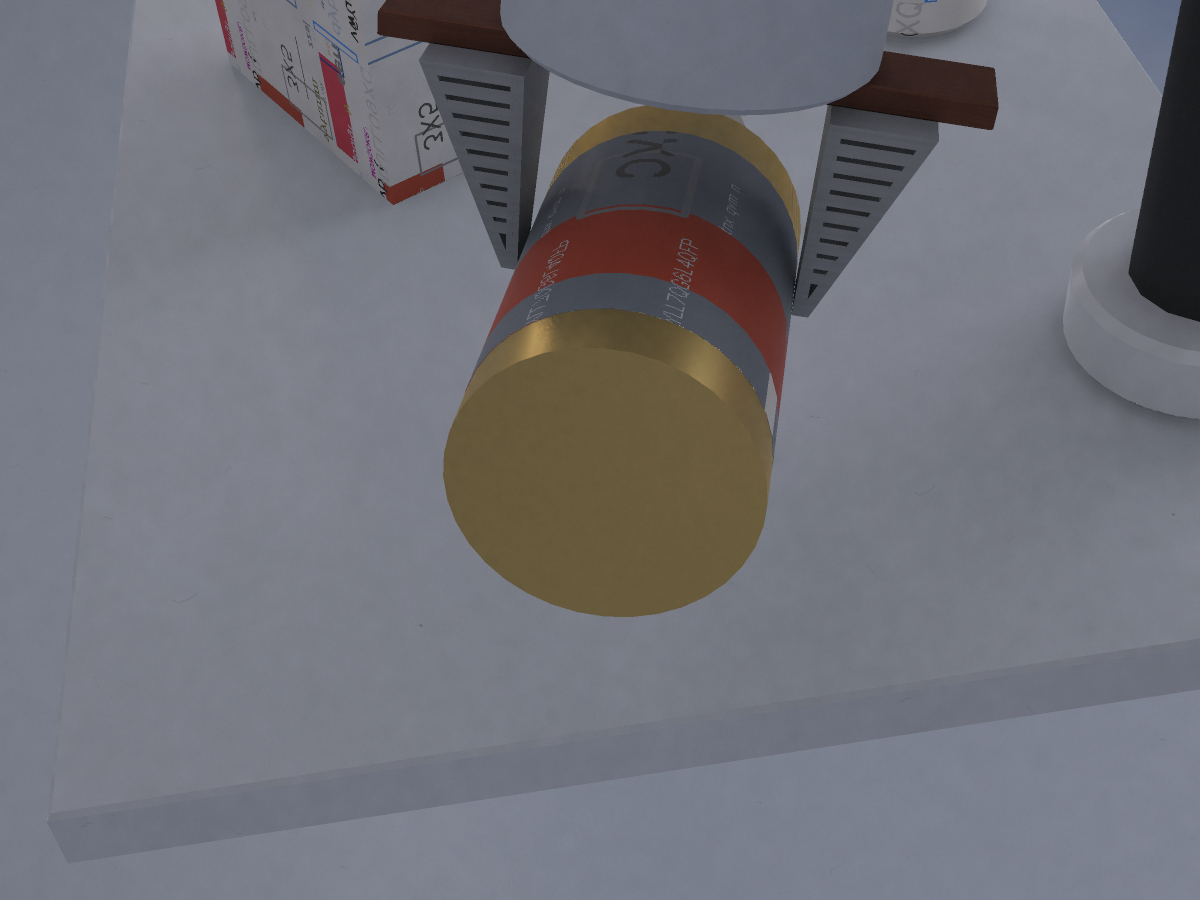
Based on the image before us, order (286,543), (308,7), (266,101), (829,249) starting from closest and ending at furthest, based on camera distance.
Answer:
(829,249) → (286,543) → (308,7) → (266,101)

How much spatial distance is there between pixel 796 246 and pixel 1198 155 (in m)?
0.283

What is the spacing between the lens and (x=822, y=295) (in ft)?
1.290

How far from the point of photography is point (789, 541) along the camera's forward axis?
2.146 ft

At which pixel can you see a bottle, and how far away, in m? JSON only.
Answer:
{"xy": [634, 370], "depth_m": 0.324}

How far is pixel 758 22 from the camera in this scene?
0.330 m

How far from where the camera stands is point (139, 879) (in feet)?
5.080

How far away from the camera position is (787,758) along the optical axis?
159.9 cm

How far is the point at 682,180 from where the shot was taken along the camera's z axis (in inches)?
15.10

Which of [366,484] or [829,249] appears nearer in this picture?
[829,249]

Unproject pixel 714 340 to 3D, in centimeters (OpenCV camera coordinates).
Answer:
(2.2, -2.1, 33.7)

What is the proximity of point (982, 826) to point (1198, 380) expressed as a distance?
3.102ft

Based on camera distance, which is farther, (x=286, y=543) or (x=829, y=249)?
(x=286, y=543)

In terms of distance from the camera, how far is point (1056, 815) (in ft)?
5.047

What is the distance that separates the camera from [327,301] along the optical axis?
0.774 meters

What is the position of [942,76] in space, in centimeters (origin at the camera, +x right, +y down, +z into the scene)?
(7.4, -8.1, 37.1)

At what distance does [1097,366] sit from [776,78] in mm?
398

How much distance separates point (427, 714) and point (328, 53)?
346 mm
